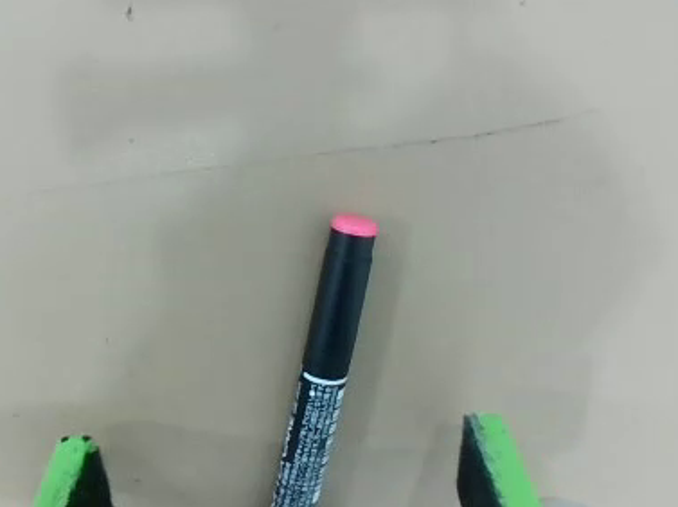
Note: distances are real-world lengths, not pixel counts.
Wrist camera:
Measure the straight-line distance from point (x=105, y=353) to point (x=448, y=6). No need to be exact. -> The segment joining point (x=105, y=353) and point (x=448, y=6) has a length of 4 inches.
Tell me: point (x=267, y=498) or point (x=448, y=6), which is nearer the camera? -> Between point (x=267, y=498) and point (x=448, y=6), the one closer to the camera is point (x=448, y=6).
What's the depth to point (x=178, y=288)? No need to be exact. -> Point (x=178, y=288) lies at roughly 5 inches from the camera.
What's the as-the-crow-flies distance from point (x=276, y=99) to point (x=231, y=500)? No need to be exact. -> The 3D distance between point (x=276, y=99) and point (x=231, y=500) comes to 4 inches.
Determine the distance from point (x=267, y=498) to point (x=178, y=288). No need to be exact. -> The vector from point (x=267, y=498) to point (x=178, y=288) has a length of 2 inches.
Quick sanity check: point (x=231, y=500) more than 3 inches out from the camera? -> yes
